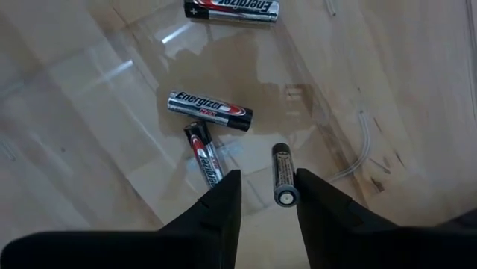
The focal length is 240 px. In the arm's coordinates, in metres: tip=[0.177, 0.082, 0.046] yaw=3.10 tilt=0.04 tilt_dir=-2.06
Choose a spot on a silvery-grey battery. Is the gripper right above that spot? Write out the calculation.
Silvery-grey battery: at (285, 191)
Spot straight below the gripper: (264, 177)
Offset right in the picture: about 0.005 m
Offset up in the picture: about 0.005 m (measured in the arm's xy plane; from this camera angle, the point appears below the landing spot)
Picture right, in the arm's axes = (cos(yaw), sin(yaw)) = (cos(3.10), sin(3.10)) = (-0.999, 0.042)
Picture up, in the arm's axes = (-sin(yaw), cos(yaw)) = (-0.042, -0.999)
Move = offset right * picture right + offset up * picture up = 0.005 * (-0.999, 0.042) + 0.005 * (-0.042, -0.999) = (-0.005, -0.005) m
New position = tip + move = (0.177, 0.082) + (-0.005, -0.005) = (0.172, 0.077) m
Distance to move = sqrt((-0.005)^2 + (-0.005)^2) = 0.007 m
Lined up (within 0.02 m)? 0.007 < 0.02, so yes
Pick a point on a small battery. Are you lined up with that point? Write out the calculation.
Small battery: at (212, 110)
Spot straight below the gripper: (264, 177)
Offset right in the picture: about -0.026 m
Offset up in the picture: about 0.023 m
Picture right, in the arm's axes = (cos(yaw), sin(yaw)) = (cos(3.10), sin(3.10)) = (-0.999, 0.042)
Picture up, in the arm's axes = (-sin(yaw), cos(yaw)) = (-0.042, -0.999)
Move = offset right * picture right + offset up * picture up = -0.026 * (-0.999, 0.042) + 0.023 * (-0.042, -0.999) = (0.025, -0.024) m
New position = tip + move = (0.177, 0.082) + (0.025, -0.024) = (0.202, 0.058) m
Distance to move = sqrt(0.025^2 + (-0.024)^2) = 0.035 m
Lined up (within 0.02 m)? 0.035 >= 0.02, so no
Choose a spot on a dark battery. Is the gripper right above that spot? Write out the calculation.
Dark battery: at (197, 134)
Spot straight below the gripper: (264, 177)
Offset right in the picture: about -0.037 m
Offset up in the picture: about 0.006 m
Picture right, in the arm's axes = (cos(yaw), sin(yaw)) = (cos(3.10), sin(3.10)) = (-0.999, 0.042)
Picture up, in the arm's axes = (-sin(yaw), cos(yaw)) = (-0.042, -0.999)
Move = offset right * picture right + offset up * picture up = -0.037 * (-0.999, 0.042) + 0.006 * (-0.042, -0.999) = (0.037, -0.008) m
New position = tip + move = (0.177, 0.082) + (0.037, -0.008) = (0.214, 0.074) m
Distance to move = sqrt(0.037^2 + (-0.008)^2) = 0.038 m
Lined up (within 0.02 m)? 0.038 >= 0.02, so no
